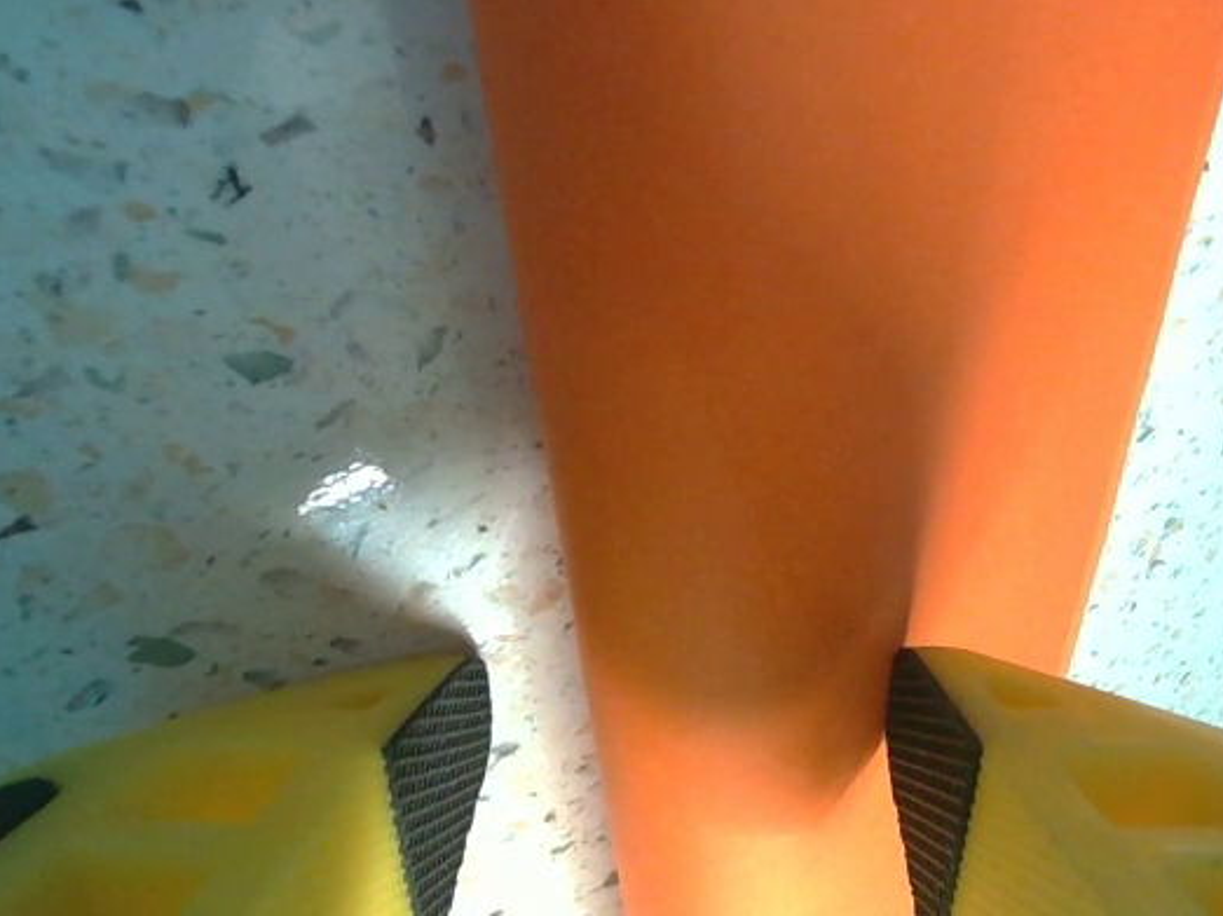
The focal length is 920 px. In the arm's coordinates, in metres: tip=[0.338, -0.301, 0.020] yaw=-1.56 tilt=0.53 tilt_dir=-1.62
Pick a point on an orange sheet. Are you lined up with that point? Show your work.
Orange sheet: at (697, 8)
Going straight down, the gripper lands at: (679, 687)
Error right in the picture ≈ 0.001 m
Error up in the picture ≈ 0.065 m
Picture right, in the arm's axes = (cos(yaw), sin(yaw)) = (cos(-1.56), sin(-1.56)) = (0.011, -1.000)
Picture up, in the arm's axes = (-sin(yaw), cos(yaw)) = (1.000, 0.011)
Move = error right × picture right + error up × picture up = 0.001 × (0.011, -1.000) + 0.065 × (1.000, 0.011) = (0.065, 0.000) m
New position = tip + move = (0.338, -0.301) + (0.065, 0.000) = (0.403, -0.301) m
Length of the move = √(0.065² + 0.000²) = 0.065 m
Lined up (within 0.02 m)? 0.065 ≥ 0.02, so no
